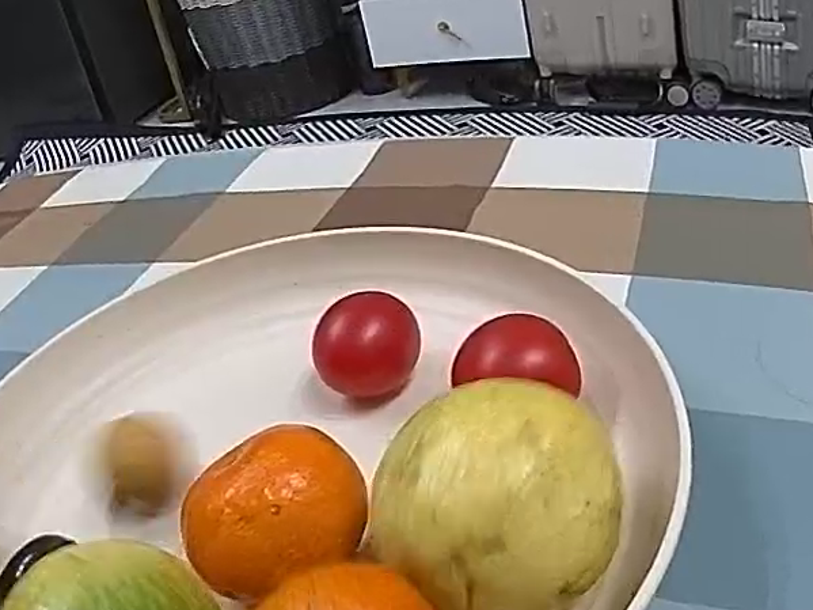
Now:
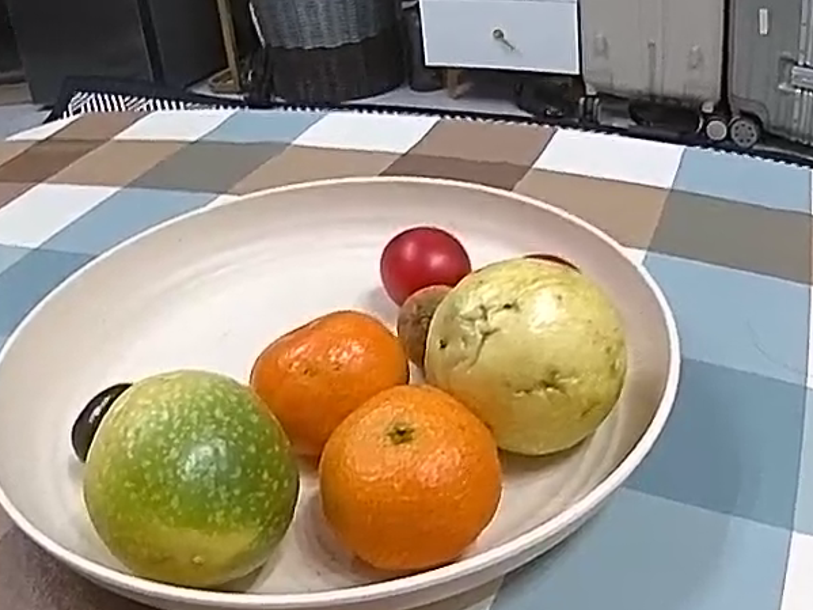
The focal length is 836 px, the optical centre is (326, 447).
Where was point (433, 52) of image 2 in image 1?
[380, 53]
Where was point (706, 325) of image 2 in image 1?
[711, 364]
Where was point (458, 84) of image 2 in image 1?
[409, 83]
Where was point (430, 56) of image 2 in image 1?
[378, 58]
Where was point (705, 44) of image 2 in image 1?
[654, 10]
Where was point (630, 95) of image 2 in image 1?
[585, 71]
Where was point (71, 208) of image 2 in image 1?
out of view
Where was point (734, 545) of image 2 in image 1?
out of view
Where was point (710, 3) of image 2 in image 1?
out of view
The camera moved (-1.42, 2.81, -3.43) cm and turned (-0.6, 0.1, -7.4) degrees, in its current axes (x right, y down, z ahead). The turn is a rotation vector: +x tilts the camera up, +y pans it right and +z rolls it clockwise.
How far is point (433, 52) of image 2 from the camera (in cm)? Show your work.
In image 1: (380, 53)
Lens distortion: too large to triangulate
Estimated depth ≈ 165.4 cm
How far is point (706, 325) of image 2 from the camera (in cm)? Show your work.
In image 1: (711, 364)
Lens distortion: too large to triangulate
Estimated depth ≈ 25.3 cm
